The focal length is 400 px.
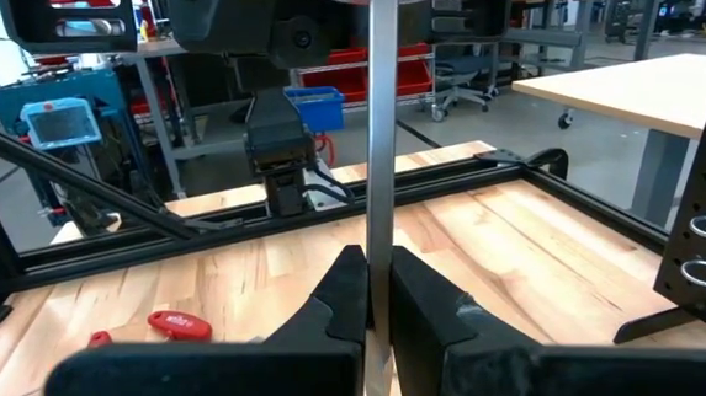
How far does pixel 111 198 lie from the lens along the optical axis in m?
0.468

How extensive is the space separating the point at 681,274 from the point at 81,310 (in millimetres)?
583

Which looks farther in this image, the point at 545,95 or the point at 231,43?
the point at 545,95

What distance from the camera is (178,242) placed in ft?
1.691

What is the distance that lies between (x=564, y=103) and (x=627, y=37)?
182.21 inches

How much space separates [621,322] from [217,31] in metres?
0.400

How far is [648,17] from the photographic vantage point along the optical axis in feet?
9.703

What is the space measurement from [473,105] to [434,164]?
350.6 cm

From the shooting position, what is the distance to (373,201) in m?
0.091

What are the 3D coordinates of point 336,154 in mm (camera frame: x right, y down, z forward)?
(-126, -333, 3029)

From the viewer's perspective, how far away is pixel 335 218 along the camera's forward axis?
0.564m

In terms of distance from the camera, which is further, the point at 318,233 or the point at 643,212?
the point at 643,212

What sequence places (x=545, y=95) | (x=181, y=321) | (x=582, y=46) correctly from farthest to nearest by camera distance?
(x=582, y=46), (x=545, y=95), (x=181, y=321)

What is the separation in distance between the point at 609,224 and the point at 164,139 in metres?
2.230

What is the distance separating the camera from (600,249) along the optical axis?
17.83 inches

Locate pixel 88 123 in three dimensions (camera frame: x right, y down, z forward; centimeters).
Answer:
(-133.6, -37.5, 193.9)

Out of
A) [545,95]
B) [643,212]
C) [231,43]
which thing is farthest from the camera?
[643,212]

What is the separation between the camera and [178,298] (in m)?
0.442

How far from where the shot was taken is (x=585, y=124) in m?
3.183

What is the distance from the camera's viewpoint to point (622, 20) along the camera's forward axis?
4.409 m

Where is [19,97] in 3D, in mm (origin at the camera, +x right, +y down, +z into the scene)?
(-1636, -491, 1866)

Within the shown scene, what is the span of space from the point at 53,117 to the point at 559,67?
3.583 m

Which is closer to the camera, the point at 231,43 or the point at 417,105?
the point at 231,43
